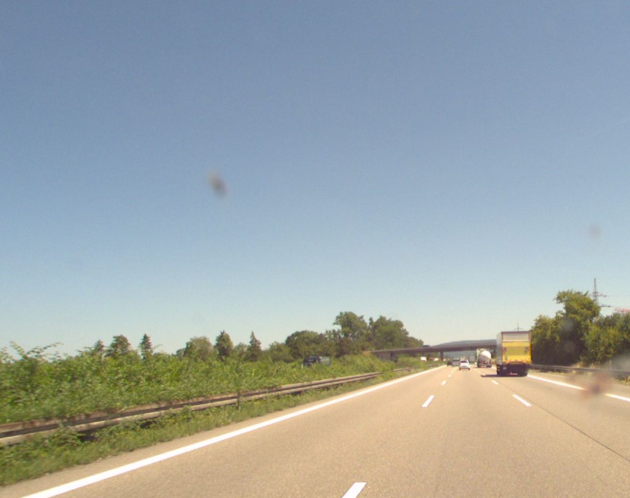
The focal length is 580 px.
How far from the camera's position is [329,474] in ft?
24.8

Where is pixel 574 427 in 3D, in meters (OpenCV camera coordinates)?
(5.50, 3.69, 11.21)

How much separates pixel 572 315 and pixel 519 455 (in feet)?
186

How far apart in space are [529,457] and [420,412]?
324 inches

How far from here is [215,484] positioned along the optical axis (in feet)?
24.2

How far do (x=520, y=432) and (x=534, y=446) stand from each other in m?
1.89

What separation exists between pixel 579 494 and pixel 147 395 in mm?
9574

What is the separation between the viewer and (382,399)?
22.6m

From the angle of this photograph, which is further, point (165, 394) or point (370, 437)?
point (165, 394)

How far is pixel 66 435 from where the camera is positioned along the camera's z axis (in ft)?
33.0

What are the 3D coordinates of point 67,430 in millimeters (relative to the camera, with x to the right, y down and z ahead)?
(-3777, 2888, 9999)

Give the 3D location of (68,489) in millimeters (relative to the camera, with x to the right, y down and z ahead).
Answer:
(-2912, 2921, 7568)

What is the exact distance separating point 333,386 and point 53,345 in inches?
716

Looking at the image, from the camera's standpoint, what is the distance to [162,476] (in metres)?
8.27

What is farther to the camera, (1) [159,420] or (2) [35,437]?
(1) [159,420]

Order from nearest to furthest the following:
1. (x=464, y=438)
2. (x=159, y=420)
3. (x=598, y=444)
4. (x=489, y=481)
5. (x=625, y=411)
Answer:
1. (x=489, y=481)
2. (x=598, y=444)
3. (x=464, y=438)
4. (x=159, y=420)
5. (x=625, y=411)

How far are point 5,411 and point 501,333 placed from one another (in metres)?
43.2

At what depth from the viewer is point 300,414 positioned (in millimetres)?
16679

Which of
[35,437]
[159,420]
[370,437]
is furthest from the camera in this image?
[159,420]

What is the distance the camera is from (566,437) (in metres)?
9.95

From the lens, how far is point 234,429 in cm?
1339

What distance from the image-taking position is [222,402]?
51.8ft

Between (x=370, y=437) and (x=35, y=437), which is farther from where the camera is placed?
(x=370, y=437)
